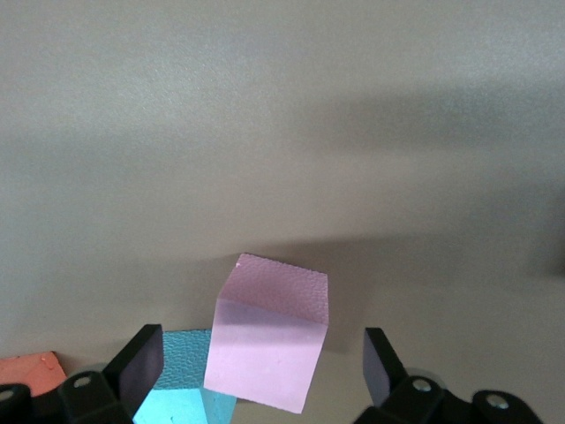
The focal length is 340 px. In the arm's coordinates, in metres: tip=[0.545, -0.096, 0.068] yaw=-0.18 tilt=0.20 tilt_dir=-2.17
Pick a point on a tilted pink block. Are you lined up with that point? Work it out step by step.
Tilted pink block: at (269, 340)
Going straight down, the gripper lands at: (268, 325)
Error right in the picture ≈ 0.001 m
Error up in the picture ≈ -0.009 m
Picture right, in the arm's axes = (cos(yaw), sin(yaw)) = (cos(-0.18), sin(-0.18)) = (0.984, -0.179)
Picture up, in the arm's axes = (-sin(yaw), cos(yaw)) = (0.179, 0.984)
Move = error right * picture right + error up * picture up = 0.001 * (0.984, -0.179) + (-0.009) * (0.179, 0.984) = (-0.001, -0.009) m
New position = tip + move = (0.545, -0.096) + (-0.001, -0.009) = (0.544, -0.105) m
Distance to move = sqrt((-0.001)^2 + (-0.009)^2) = 0.009 m
Lined up (within 0.02 m)? 0.009 < 0.02, so yes
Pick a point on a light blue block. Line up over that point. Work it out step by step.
Light blue block: at (181, 380)
Going straight down, the gripper lands at: (268, 325)
Error right in the picture ≈ -0.056 m
Error up in the picture ≈ -0.048 m
Picture right, in the arm's axes = (cos(yaw), sin(yaw)) = (cos(-0.18), sin(-0.18)) = (0.984, -0.179)
Picture up, in the arm's axes = (-sin(yaw), cos(yaw)) = (0.179, 0.984)
Move = error right * picture right + error up * picture up = -0.056 * (0.984, -0.179) + (-0.048) * (0.179, 0.984) = (-0.064, -0.037) m
New position = tip + move = (0.545, -0.096) + (-0.064, -0.037) = (0.481, -0.133) m
Distance to move = sqrt((-0.064)^2 + (-0.037)^2) = 0.074 m
Lined up already (within 0.02 m)? 0.074 >= 0.02, so no
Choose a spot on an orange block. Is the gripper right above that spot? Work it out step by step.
Orange block: at (31, 371)
Going straight down, the gripper lands at: (268, 325)
Error right in the picture ≈ -0.188 m
Error up in the picture ≈ -0.074 m
Picture right, in the arm's axes = (cos(yaw), sin(yaw)) = (cos(-0.18), sin(-0.18)) = (0.984, -0.179)
Picture up, in the arm's axes = (-sin(yaw), cos(yaw)) = (0.179, 0.984)
Move = error right * picture right + error up * picture up = -0.188 * (0.984, -0.179) + (-0.074) * (0.179, 0.984) = (-0.198, -0.039) m
New position = tip + move = (0.545, -0.096) + (-0.198, -0.039) = (0.347, -0.135) m
Distance to move = sqrt((-0.198)^2 + (-0.039)^2) = 0.202 m
Lined up (within 0.02 m)? 0.202 >= 0.02, so no
